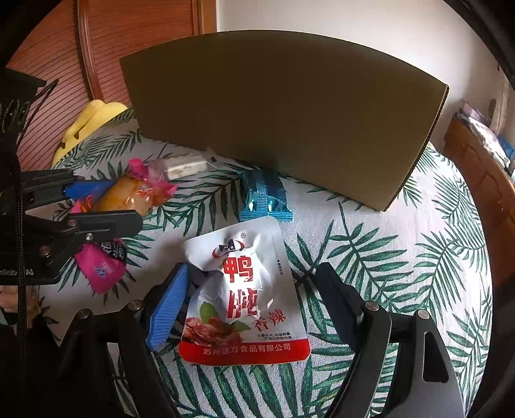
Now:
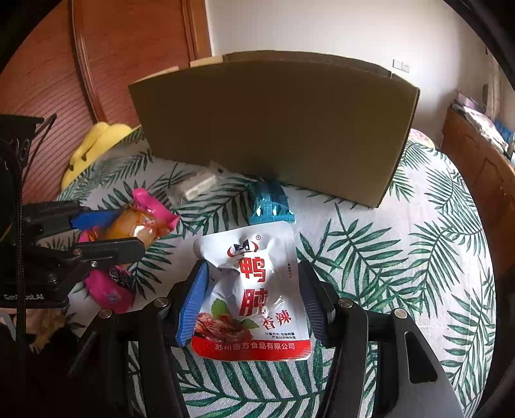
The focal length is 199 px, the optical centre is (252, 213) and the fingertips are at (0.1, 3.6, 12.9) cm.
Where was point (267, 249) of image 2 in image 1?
[254, 247]
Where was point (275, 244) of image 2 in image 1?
[261, 240]
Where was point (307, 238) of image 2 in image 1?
[306, 241]
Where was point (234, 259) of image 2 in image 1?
[219, 260]
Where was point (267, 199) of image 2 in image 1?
[262, 191]
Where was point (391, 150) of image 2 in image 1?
[410, 150]
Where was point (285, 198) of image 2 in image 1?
[283, 192]
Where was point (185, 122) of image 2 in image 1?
[178, 99]
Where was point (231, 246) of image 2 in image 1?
[216, 247]
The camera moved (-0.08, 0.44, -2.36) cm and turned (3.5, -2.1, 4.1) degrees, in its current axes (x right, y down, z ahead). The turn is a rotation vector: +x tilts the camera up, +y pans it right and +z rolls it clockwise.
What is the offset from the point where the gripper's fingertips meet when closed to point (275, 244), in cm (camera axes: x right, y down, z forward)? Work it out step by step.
Same point in image 1: (261, 240)
Lens distortion: small
Corrected for the turn = (261, 240) rotated by (-3.5, 2.1, -4.1) degrees = (271, 252)
Disparity in y = 252 - 244 = 8 px, too small to triangulate
Depth ≈ 12.3 cm
Right of the camera = (x - centre x) * depth / focal length = (275 - 252) * 12.3 / 199 = 1.4 cm
Down from the camera = (y - centre y) * depth / focal length = (244 - 213) * 12.3 / 199 = 1.9 cm
From the fingertips = (right, down, depth) - fingertips = (1.4, 1.9, 12.3) - (0.1, 3.6, 12.9) = (1.3, -1.7, -0.6) cm
Between the fingers? maybe
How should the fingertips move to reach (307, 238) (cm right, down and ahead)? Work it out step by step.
Same point in image 1: (306, 241)
Lens distortion: small
Corrected for the turn = (306, 241) rotated by (-3.5, 2.1, -4.1) degrees = (317, 250)
Disparity in y = 250 - 238 = 12 px
Pixels from centre = 250 - 213 = 37 px
Depth = (focal length * move down - pixels from centre * move ahead) / disparity = (199 * 0.44 - 37 * (-2.36)) / 12 = (87.56 - (-87.32)) / 12 = 174.88 / 12 = 14.6 cm
Right of the camera ≈ 4.2 cm
Down from the camera ≈ 1.9 cm
From the fingertips = (right, down, depth) - fingertips = (4.2, 1.9, 14.6) - (0.1, 3.6, 12.9) = (4.1, -1.7, 1.7) cm
Between the fingers? no
